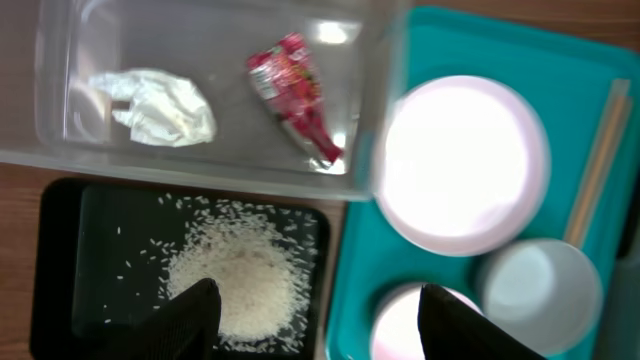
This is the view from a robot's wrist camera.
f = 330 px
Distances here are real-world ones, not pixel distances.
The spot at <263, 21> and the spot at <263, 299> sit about 28.6 centimetres from each other.
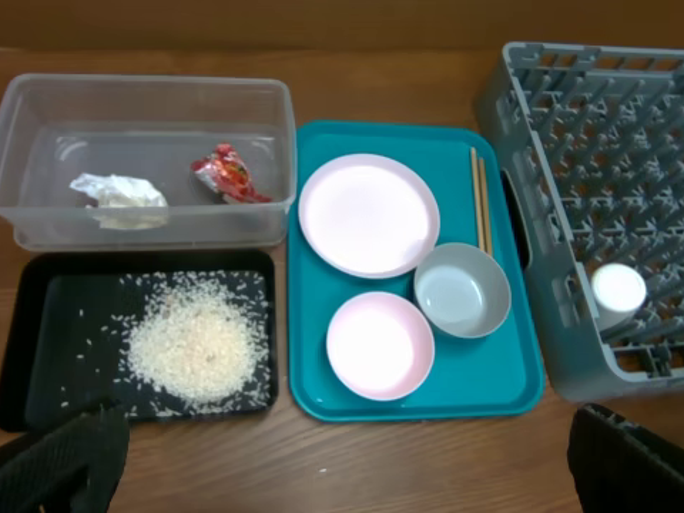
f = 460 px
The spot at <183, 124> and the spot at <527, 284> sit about 50.7 centimetres from each other.
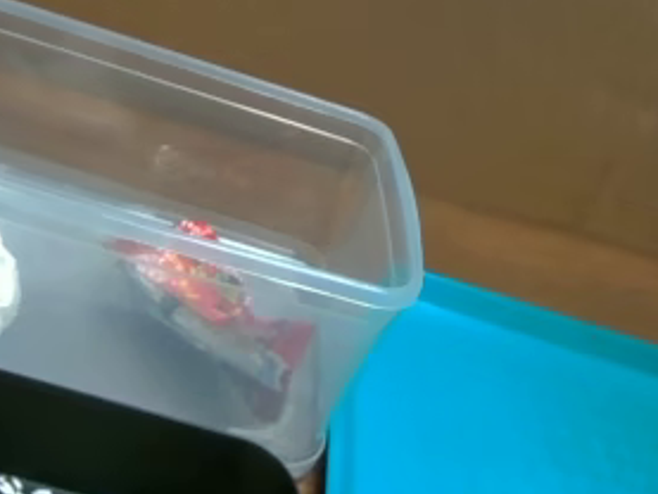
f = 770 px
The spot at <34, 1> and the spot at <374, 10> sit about 25.0 centimetres from each other.
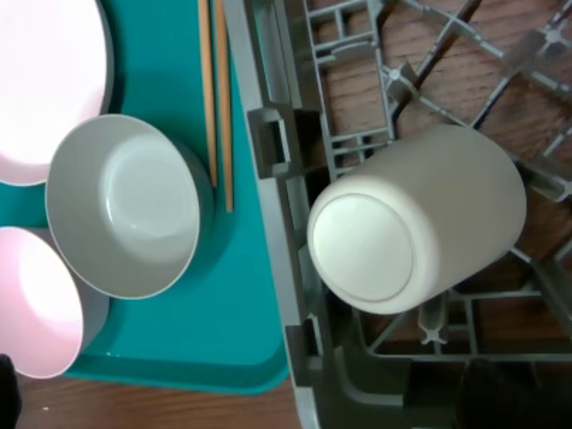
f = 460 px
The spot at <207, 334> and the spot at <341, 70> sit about 20.5 centimetres from each other.
